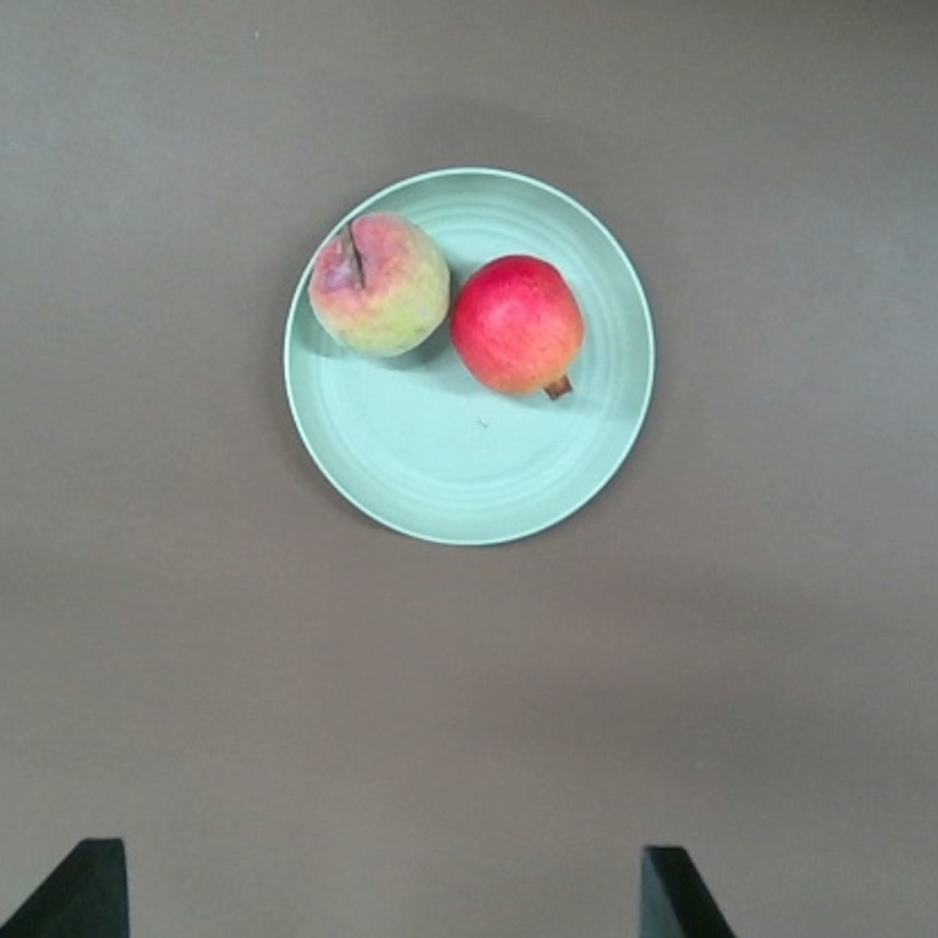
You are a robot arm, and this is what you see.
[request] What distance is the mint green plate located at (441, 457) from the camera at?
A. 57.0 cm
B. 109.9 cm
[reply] A
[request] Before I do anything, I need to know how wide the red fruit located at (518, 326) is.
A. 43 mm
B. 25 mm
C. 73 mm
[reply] C
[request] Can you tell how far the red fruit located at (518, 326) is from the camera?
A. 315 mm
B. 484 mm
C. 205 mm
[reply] B
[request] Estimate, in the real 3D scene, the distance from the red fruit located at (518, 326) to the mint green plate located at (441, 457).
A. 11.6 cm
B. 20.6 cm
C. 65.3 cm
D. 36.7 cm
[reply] A
